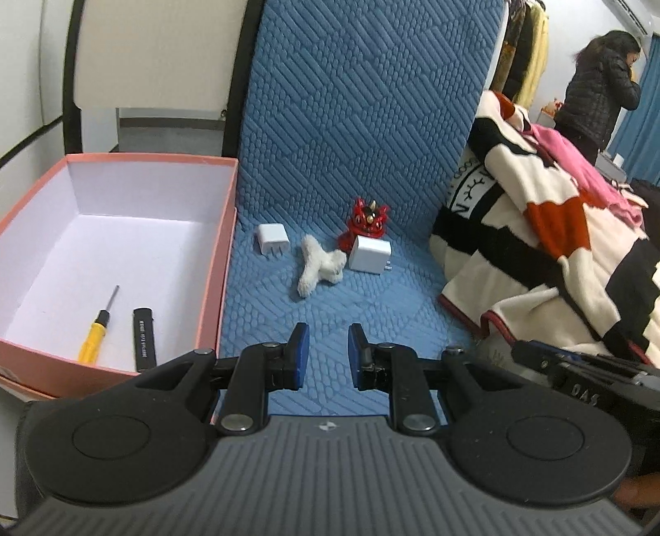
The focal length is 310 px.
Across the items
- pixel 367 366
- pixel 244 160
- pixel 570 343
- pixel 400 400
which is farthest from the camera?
pixel 244 160

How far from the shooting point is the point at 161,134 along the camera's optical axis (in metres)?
1.591

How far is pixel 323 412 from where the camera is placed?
29.6 centimetres

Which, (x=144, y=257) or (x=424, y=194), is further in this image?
(x=424, y=194)

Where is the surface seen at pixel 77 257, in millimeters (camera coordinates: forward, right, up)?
(354, -376, 3)

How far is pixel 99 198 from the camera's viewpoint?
40.8cm

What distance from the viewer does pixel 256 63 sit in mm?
347

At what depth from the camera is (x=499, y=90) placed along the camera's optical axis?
1245mm

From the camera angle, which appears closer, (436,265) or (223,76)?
(223,76)

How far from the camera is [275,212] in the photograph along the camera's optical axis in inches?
19.81

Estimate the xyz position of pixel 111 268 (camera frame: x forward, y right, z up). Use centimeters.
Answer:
(36.2, -30.5, -1.1)

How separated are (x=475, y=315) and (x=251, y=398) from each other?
16.34 inches

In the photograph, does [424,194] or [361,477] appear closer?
[361,477]

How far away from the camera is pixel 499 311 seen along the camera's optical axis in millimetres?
333

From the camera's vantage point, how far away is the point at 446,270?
1.667 ft

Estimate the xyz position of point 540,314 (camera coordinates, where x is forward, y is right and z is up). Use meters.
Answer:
(0.307, 0.259, -0.066)

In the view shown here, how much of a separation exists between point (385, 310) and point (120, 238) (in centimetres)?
42.1

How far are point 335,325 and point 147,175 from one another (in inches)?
14.02

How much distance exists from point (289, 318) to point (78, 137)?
19.62 inches

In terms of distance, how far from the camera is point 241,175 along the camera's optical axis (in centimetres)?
44.5

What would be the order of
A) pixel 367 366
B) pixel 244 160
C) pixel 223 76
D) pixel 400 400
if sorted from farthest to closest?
pixel 244 160, pixel 223 76, pixel 367 366, pixel 400 400

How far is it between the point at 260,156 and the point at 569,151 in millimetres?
818

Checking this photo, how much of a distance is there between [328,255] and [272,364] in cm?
34.6
